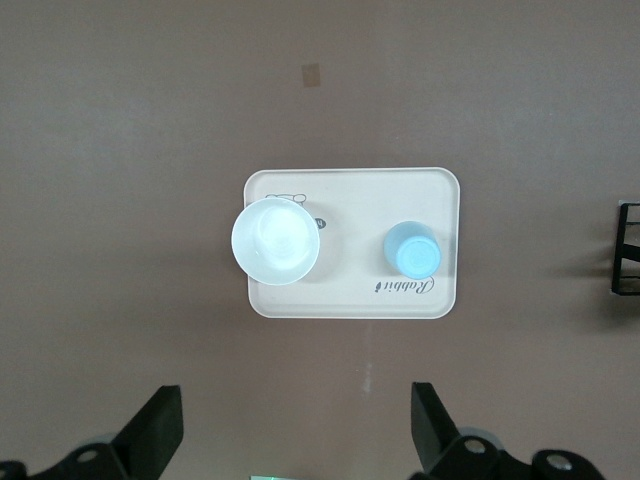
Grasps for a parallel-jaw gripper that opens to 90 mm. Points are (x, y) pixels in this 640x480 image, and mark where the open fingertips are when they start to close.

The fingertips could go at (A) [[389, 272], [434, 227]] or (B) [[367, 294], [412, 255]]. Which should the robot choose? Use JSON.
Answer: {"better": "A", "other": "finger_hits_object"}

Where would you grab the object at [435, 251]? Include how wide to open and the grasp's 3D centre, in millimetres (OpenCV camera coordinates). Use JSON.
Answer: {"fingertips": [[389, 271], [436, 230]], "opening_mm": 80, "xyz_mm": [116, 9, 502]}

